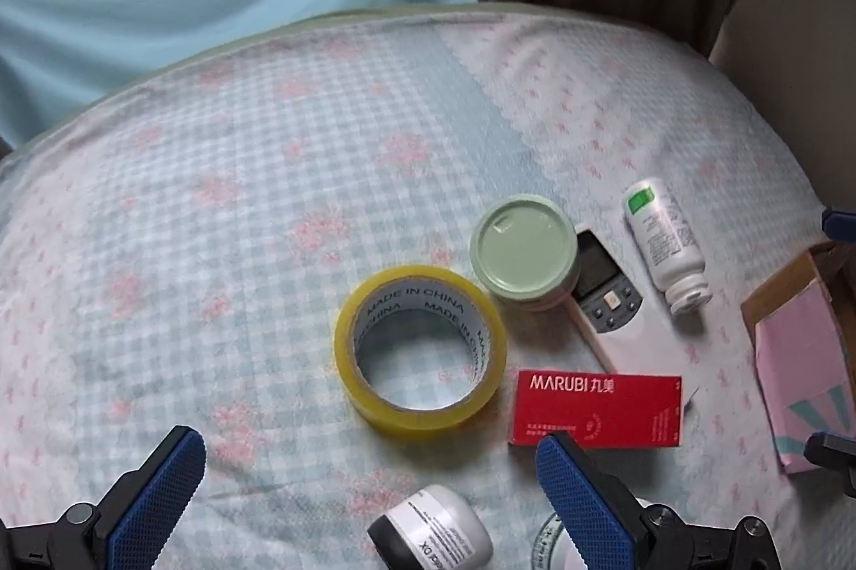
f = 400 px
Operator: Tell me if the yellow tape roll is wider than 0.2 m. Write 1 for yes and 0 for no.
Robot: 0
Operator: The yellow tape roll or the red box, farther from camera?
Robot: the yellow tape roll
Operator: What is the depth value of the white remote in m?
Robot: 0.228 m
